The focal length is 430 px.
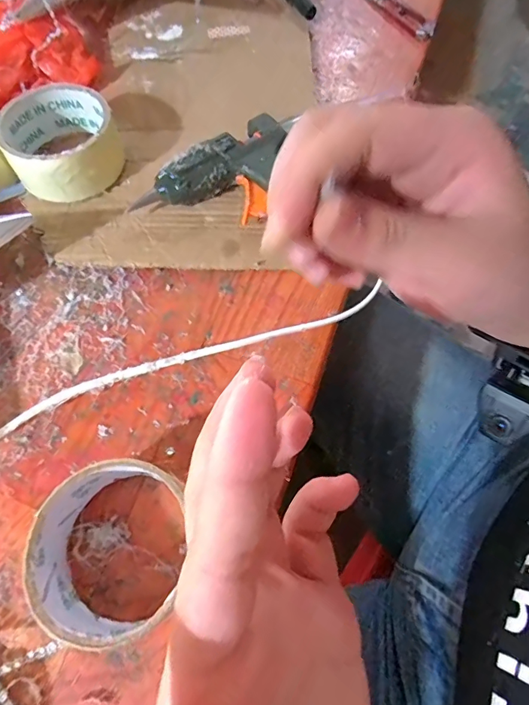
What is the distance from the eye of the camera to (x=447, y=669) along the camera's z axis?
0.306 metres

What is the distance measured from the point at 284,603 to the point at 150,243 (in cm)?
25.5

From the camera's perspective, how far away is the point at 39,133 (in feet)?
1.136

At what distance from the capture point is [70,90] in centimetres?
32.6

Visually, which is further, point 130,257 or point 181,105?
point 181,105

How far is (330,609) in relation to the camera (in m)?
0.159

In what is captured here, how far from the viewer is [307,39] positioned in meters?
0.398

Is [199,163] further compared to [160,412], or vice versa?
[199,163]

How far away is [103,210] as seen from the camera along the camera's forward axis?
0.331m

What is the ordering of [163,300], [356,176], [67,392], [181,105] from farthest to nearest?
[181,105], [163,300], [67,392], [356,176]

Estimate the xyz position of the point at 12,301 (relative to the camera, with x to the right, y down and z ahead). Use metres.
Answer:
(-0.182, -0.037, 0.309)

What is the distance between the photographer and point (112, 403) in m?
0.286

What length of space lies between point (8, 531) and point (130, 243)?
0.200 metres

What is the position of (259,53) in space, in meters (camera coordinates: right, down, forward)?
(-0.005, -0.289, 0.398)

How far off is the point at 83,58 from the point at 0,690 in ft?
1.499

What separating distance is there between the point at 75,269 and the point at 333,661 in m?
0.282

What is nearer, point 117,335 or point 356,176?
point 356,176

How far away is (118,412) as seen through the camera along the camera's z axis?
11.20 inches

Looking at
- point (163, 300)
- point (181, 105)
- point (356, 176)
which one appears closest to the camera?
point (356, 176)

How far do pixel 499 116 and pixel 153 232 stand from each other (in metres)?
1.459

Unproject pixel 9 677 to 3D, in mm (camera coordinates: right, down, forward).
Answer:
(-130, 164, 233)

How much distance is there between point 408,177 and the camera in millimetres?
139

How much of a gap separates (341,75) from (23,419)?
0.396m
